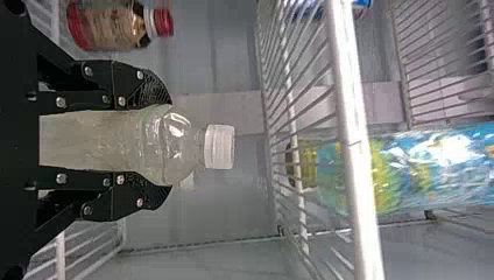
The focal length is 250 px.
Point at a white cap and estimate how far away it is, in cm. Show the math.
Pixel: (220, 133)
Opposite edges: (219, 125), (219, 168)
Apparent span = 168 − 125 = 43 px
Actual span ≈ 2.7 cm
Distance from the camera = focal length × actual span ÷ apparent span = 250 × 2.7 ÷ 43 = 15.7 cm
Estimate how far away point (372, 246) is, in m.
0.138
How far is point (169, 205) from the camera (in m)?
0.484
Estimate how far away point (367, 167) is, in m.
0.142
